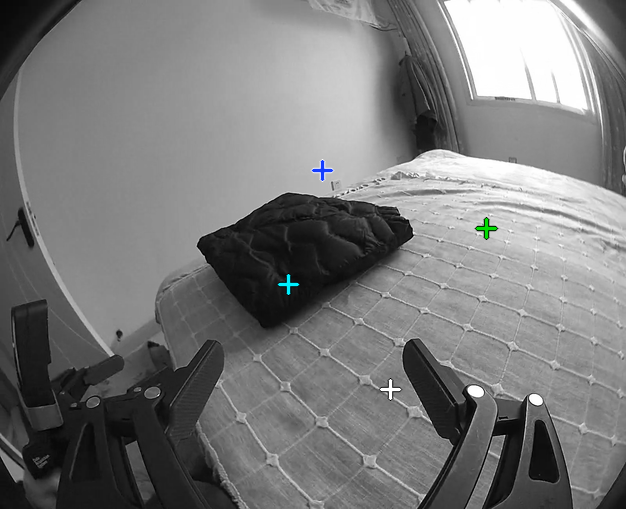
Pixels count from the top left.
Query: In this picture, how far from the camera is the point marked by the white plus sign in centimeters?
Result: It's about 22.9 centimeters away.
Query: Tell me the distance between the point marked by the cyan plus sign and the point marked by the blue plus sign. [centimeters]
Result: Roughly 137.2 centimeters in a straight line.
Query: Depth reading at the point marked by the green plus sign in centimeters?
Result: 43.3 centimeters.
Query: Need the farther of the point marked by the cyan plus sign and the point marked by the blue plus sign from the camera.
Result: My answer is the point marked by the blue plus sign.
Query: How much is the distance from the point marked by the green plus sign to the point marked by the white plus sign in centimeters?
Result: 43.3 centimeters
